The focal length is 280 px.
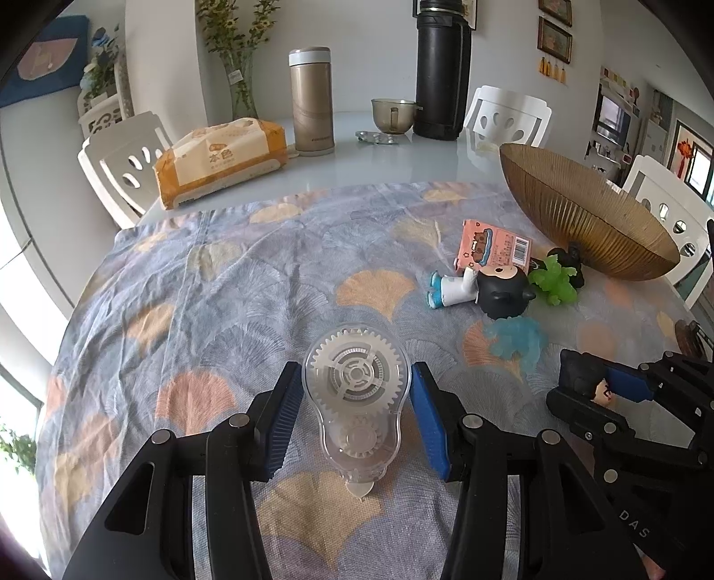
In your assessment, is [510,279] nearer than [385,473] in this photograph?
No

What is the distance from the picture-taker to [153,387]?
13.3 centimetres

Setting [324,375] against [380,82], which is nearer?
[324,375]

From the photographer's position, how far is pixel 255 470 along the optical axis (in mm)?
64

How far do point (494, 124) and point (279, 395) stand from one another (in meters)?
0.97

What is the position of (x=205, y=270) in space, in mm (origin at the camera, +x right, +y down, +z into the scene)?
(-125, -23, 206)

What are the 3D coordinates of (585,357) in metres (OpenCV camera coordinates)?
(0.131, 0.033, 0.112)

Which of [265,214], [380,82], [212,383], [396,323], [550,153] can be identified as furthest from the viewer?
[380,82]

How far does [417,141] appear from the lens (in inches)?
19.96

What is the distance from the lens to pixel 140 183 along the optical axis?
43.3 centimetres

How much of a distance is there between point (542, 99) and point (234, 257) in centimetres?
148.4

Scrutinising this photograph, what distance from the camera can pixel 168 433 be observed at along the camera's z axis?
6.5 centimetres

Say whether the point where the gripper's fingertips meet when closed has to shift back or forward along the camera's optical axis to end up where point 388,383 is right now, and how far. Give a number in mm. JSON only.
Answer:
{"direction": "back", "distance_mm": 19}

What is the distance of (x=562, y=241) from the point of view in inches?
7.75

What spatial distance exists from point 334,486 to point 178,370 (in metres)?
0.12

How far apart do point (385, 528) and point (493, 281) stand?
0.14 meters

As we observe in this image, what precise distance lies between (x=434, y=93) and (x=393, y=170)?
0.30m

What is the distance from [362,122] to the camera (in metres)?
0.66

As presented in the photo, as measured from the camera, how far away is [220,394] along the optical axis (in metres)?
0.13

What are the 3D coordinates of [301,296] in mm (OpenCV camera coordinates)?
(-36, -1, 186)

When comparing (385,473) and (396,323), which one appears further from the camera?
(396,323)

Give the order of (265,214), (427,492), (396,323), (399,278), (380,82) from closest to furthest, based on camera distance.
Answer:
(427,492), (396,323), (399,278), (265,214), (380,82)

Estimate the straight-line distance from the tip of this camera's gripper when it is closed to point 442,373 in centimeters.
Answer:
5.3

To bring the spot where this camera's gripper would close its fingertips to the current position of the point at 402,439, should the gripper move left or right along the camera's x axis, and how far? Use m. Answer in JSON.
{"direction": "right", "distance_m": 0.024}

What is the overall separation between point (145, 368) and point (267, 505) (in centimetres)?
12.0

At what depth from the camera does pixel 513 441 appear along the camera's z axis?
68 mm

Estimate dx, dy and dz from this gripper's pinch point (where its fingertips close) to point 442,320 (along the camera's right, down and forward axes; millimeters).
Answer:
(58, -20, 42)
